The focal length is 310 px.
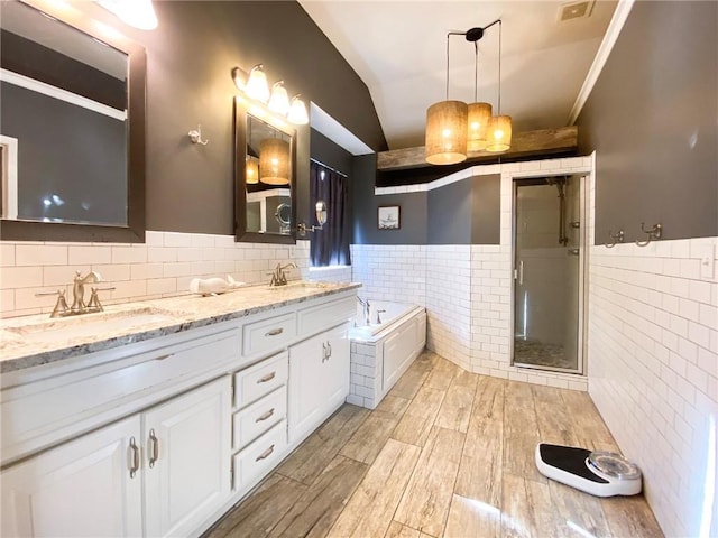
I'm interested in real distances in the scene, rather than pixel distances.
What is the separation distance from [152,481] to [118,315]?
641 mm

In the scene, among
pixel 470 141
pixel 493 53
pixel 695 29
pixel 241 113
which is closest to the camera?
pixel 695 29

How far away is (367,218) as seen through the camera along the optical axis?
13.9 feet

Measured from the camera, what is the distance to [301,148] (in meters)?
2.58

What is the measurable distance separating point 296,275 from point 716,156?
2.34m

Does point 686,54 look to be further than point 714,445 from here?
Yes

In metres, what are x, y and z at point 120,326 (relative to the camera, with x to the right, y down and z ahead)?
(-0.96, 0.23, 1.25)

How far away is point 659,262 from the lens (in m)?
1.46

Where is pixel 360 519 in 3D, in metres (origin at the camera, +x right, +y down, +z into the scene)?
(0.01, 1.10, 1.36)

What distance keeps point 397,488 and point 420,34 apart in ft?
11.2

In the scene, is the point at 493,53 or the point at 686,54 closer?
the point at 686,54

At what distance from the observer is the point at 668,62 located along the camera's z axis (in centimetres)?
142

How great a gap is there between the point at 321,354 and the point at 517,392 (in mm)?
1813

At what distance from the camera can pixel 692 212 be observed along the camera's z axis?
3.99 ft

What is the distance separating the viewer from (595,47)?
280 cm

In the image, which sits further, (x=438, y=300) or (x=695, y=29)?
(x=438, y=300)

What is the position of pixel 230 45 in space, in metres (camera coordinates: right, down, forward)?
(-0.79, -1.37, 1.90)

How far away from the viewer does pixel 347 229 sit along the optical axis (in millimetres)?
4168

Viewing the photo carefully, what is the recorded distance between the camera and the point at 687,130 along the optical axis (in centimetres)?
126

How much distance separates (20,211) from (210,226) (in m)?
0.80

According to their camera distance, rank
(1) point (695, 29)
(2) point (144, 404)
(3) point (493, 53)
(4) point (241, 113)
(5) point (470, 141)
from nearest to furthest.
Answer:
(2) point (144, 404) → (1) point (695, 29) → (4) point (241, 113) → (5) point (470, 141) → (3) point (493, 53)

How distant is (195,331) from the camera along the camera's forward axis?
113 centimetres

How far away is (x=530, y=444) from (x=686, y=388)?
0.96m
